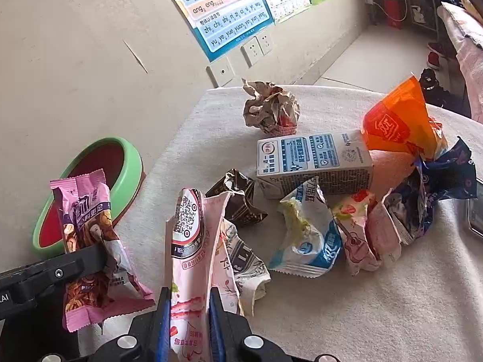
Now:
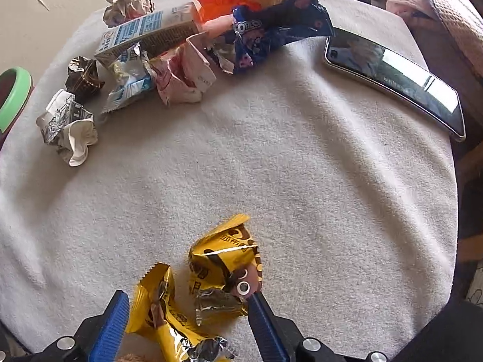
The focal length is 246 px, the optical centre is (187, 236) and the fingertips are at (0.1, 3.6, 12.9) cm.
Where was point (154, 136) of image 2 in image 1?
[332, 306]
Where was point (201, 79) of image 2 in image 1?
[390, 256]
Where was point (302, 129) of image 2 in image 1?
[450, 308]
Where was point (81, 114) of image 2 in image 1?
[249, 259]
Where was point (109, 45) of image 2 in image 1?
[275, 168]
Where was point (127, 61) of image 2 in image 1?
[302, 200]
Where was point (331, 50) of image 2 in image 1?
[473, 211]
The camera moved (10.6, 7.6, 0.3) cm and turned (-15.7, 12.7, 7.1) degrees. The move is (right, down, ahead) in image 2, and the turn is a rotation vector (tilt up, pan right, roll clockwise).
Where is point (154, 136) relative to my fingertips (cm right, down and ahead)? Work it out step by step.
Match in image 1: (332, 306)
Lens distortion: too large to triangulate
Depth ≈ 19.2 cm
Right of the camera ≈ -2.8 cm
Down from the camera ≈ -8.3 cm
Offset = (right, down, depth) − fingertips = (-2.8, -8.3, 19.2) − (0.1, 3.6, 12.9) = (-2.9, -11.9, 6.3) cm
Is that point where the fingertips would close? no
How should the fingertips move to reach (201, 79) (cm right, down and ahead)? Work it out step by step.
Match in image 1: (390, 256)
Lens distortion: too large to triangulate
Depth ≈ 16.0 cm
Right of the camera ≈ 1.0 cm
Down from the camera ≈ -12.0 cm
Offset = (right, down, depth) − fingertips = (1.0, -12.0, 16.0) − (0.1, 3.6, 12.9) = (0.9, -15.6, 3.1) cm
Is that point where the fingertips would close? no
